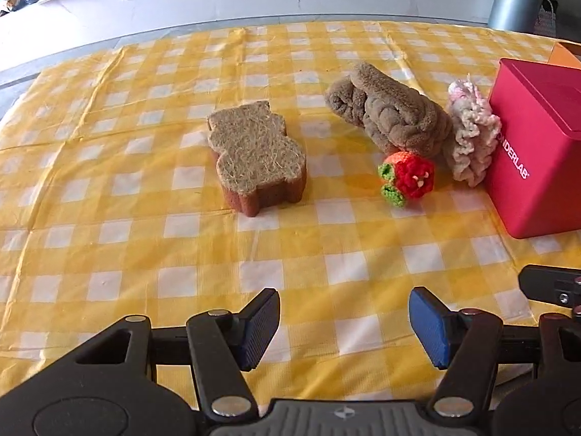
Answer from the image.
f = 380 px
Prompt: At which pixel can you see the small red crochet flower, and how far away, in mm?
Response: <406, 176>, 305mm

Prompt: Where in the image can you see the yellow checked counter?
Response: <88, 222>

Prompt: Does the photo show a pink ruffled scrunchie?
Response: Yes

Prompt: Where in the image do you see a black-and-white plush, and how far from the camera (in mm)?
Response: The camera can't see the black-and-white plush from here.

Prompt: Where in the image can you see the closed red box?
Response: <566, 151>

